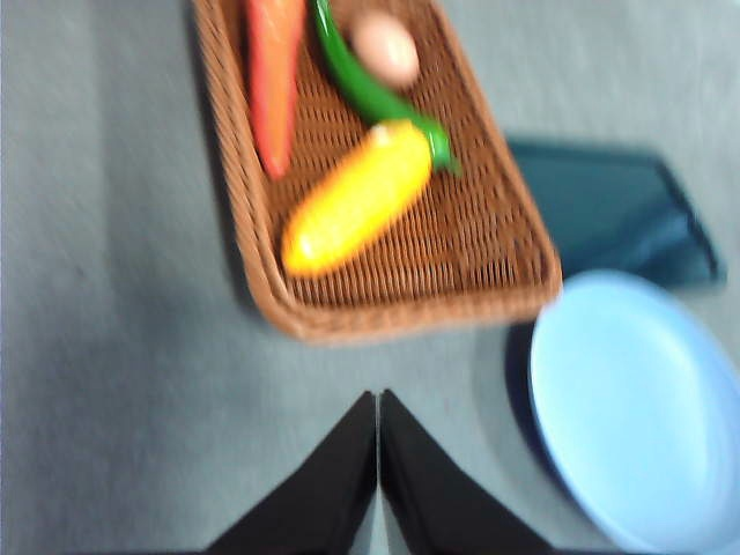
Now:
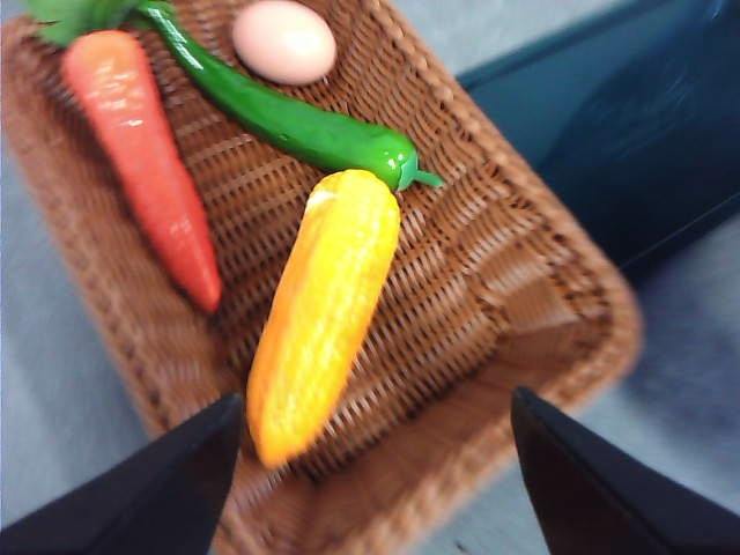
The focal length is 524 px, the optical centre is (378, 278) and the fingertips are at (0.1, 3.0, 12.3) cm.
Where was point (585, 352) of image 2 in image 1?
[525, 284]
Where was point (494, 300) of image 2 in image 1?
[464, 260]
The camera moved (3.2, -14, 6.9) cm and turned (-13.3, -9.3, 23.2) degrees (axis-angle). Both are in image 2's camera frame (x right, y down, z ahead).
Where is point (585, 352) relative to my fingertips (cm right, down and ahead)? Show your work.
In image 1: (525, 284)
Lens distortion: small
Without the rotation = (525, 284) rotated by (13.3, 9.3, -23.2) degrees = (591, 76)
Disparity in y = 76 - 352 = -276 px
Pixels from centre = 76 - 278 = -202 px
Depth = (focal length * move down - pixels from centre * move ahead) / disparity = (524 * (-14) - (-202) * 6.9) / (-276) = (-7336 - (-1393.8)) / (-276) = -5942.2 / (-276) = 21.5 cm
Right of the camera = (x - centre x) * depth / focal length = (585 - 378) * 21.5 / 524 = 8.5 cm
Down from the camera = (y - centre y) * depth / focal length = (352 - 278) * 21.5 / 524 = 3.0 cm
Offset = (right, down, depth) - fingertips = (8.5, 3.0, 21.5) - (0.1, 3.0, 12.3) = (8.4, 0.0, 9.2) cm
Would the fingertips close on that exact spot? no
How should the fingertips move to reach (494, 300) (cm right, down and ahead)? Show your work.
In image 1: (464, 260)
Lens distortion: small
Without the rotation = (464, 260) rotated by (13.3, 9.3, -23.2) degrees = (517, 81)
Disparity in y = 81 - 300 = -219 px
Pixels from centre = 81 - 278 = -197 px
Depth = (focal length * move down - pixels from centre * move ahead) / disparity = (524 * (-14) - (-197) * 6.9) / (-219) = (-7336 - (-1359.3)) / (-219) = -5976.7 / (-219) = 27.3 cm
Right of the camera = (x - centre x) * depth / focal length = (494 - 378) * 27.3 / 524 = 6.0 cm
Down from the camera = (y - centre y) * depth / focal length = (300 - 278) * 27.3 / 524 = 1.1 cm
Offset = (right, down, depth) - fingertips = (6.0, 1.1, 27.3) - (0.1, 3.0, 12.3) = (5.9, -1.9, 15.0) cm
Would the fingertips close on that exact spot? no
